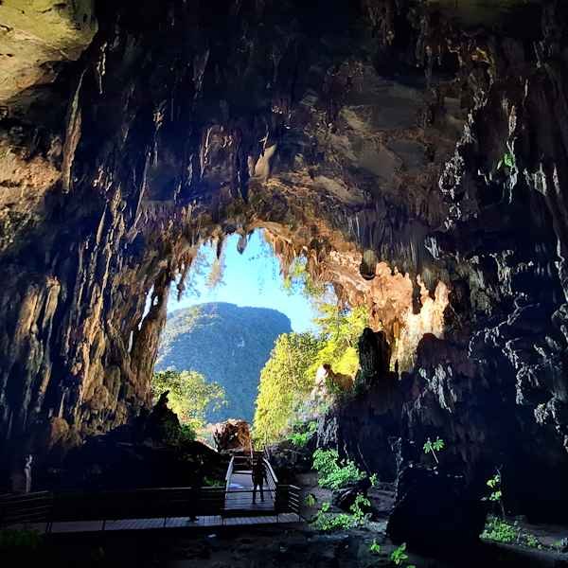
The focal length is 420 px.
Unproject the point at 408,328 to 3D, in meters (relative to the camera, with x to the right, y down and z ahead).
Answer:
(5.10, 1.80, 17.02)

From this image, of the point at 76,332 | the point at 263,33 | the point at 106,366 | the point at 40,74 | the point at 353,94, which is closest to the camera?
the point at 40,74

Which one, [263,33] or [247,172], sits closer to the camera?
[263,33]

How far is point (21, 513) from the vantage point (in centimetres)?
865

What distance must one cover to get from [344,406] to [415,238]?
29.1ft

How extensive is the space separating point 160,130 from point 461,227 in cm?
772

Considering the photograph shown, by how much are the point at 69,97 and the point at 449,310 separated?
1196 centimetres

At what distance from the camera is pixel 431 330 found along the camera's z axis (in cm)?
1495

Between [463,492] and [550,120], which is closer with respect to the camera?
[550,120]

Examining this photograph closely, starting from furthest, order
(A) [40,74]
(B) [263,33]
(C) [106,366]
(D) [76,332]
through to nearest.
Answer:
(C) [106,366] → (D) [76,332] → (B) [263,33] → (A) [40,74]

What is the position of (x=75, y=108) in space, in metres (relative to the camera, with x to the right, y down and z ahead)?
(-3.65, -3.07, 7.26)

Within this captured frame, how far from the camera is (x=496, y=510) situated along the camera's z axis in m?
12.7

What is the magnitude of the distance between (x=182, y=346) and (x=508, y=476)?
201ft

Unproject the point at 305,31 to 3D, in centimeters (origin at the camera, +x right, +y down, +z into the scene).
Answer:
(43, -510, 839)

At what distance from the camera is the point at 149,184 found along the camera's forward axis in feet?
40.8

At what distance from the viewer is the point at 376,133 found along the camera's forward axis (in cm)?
1145

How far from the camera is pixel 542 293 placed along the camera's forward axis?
31.5ft

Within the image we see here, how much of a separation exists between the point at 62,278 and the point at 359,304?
14951 mm

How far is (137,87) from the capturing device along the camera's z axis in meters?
8.45

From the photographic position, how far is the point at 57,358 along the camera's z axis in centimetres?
1144

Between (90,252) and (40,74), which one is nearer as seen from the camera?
(40,74)

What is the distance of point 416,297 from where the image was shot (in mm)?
14805

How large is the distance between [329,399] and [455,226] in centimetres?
1304
